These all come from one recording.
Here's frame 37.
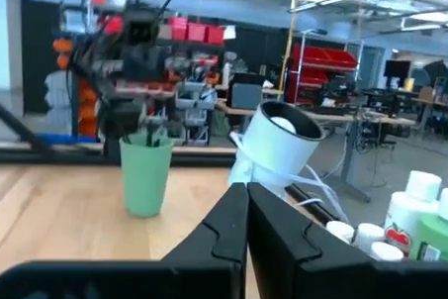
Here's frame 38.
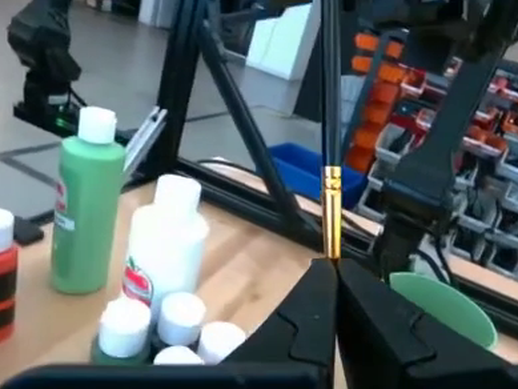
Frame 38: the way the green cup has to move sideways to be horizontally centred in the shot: left.
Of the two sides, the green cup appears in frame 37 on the left.
